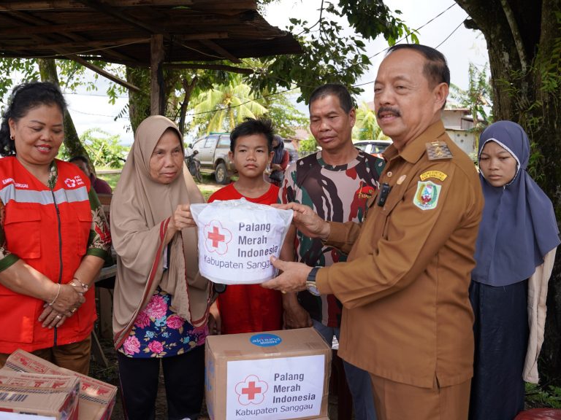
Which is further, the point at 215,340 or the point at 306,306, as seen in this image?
the point at 306,306

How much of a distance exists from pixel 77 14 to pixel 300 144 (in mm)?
20661

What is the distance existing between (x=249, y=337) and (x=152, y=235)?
62 cm

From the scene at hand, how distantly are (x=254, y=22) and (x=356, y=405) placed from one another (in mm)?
3165

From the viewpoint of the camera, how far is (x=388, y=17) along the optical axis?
5459 millimetres

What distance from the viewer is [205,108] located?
2420cm

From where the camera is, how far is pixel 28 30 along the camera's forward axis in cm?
490

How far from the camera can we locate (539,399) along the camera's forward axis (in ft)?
11.8

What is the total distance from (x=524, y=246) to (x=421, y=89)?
45.4 inches

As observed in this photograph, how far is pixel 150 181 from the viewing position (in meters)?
2.42

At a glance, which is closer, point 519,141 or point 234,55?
point 519,141

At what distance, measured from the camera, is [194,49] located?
5.24m

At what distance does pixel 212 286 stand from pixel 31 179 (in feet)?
3.17

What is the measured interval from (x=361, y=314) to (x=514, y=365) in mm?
1126

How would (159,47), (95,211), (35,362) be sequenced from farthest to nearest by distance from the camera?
(159,47)
(95,211)
(35,362)

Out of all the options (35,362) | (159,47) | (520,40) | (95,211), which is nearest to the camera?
(35,362)

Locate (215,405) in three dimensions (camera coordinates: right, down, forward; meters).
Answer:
(-0.23, 0.70, 1.84)

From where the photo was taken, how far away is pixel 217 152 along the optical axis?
17142mm

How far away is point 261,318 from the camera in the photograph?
116 inches

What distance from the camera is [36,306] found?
86.4 inches

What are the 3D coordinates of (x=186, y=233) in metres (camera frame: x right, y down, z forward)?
(-0.45, 0.11, 2.43)

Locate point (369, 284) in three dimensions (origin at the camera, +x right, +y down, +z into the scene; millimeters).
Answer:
(297, 249, 1746)

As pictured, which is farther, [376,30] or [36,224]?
[376,30]
